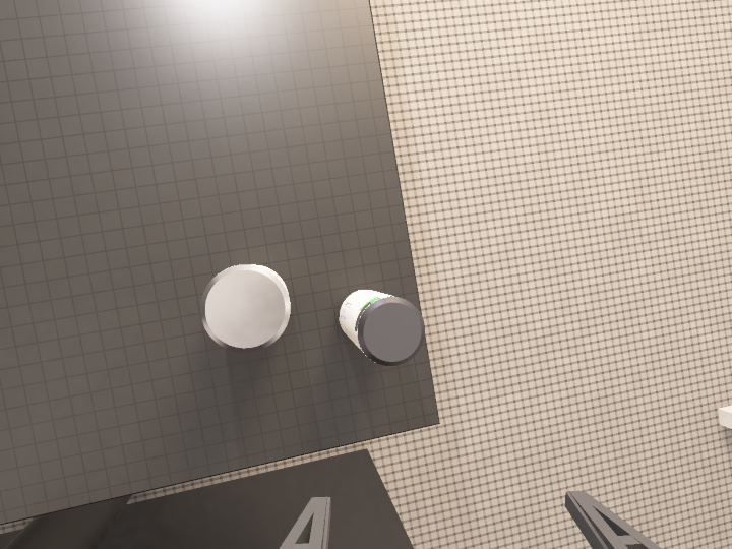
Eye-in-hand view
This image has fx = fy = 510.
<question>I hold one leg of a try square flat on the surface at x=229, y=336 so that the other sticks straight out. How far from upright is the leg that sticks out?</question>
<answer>about 0 deg</answer>
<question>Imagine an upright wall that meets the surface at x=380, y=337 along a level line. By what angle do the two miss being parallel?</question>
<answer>about 90 deg</answer>
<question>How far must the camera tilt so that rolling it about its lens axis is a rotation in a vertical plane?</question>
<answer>about 81 deg</answer>
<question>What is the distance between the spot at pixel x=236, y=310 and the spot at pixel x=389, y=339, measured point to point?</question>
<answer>about 11.6 centimeters</answer>
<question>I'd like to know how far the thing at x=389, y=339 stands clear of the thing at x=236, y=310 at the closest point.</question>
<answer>about 5.1 centimeters</answer>
